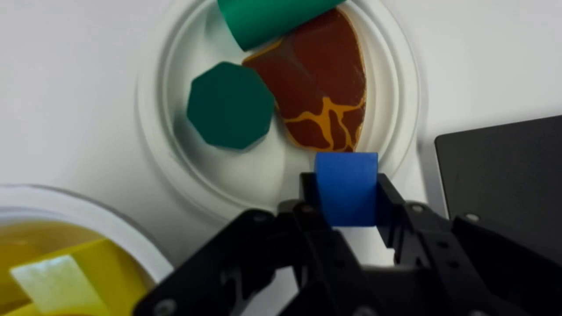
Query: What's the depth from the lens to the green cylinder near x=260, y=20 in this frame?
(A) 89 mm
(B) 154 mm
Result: B
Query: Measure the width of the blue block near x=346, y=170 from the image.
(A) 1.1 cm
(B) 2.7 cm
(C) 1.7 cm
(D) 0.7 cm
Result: B
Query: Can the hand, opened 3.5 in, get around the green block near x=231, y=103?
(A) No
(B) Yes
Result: B
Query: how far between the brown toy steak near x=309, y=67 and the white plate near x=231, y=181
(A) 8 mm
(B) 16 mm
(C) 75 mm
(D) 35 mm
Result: C
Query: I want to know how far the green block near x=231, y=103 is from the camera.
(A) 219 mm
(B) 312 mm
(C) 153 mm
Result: C
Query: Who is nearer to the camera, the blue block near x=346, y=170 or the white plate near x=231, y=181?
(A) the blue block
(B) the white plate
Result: A
